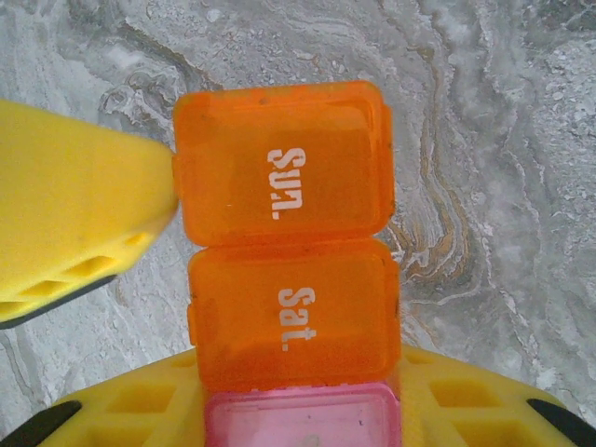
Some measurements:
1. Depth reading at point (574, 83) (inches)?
About 6.4 inches.
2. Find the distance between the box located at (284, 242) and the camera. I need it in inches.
It's 2.7 inches away.
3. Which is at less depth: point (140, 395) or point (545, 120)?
Point (140, 395), it seems.
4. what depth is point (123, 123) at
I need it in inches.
Maybe 10.4 inches.
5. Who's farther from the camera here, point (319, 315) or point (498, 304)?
It would be point (498, 304).
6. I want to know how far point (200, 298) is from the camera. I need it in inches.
Roughly 2.7 inches from the viewpoint.
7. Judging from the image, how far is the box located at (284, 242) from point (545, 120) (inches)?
roughly 6.3 inches
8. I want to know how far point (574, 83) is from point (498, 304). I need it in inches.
Straight line: 4.2 inches.
